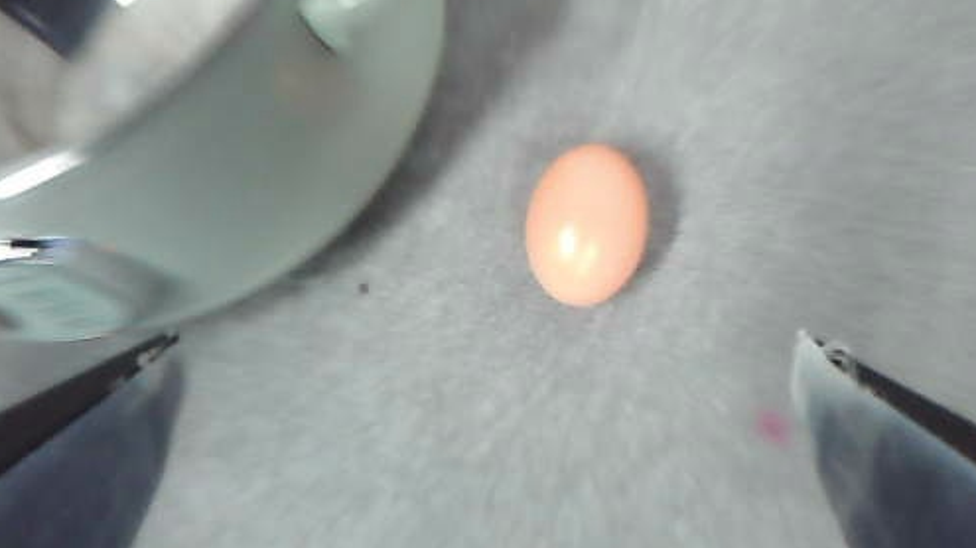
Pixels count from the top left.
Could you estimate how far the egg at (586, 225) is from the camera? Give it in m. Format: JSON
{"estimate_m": 0.302}
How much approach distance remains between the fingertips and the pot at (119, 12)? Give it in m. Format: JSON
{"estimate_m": 0.286}
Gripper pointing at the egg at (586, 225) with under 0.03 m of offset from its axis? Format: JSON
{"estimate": false}
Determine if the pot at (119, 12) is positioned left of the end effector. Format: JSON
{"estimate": true}
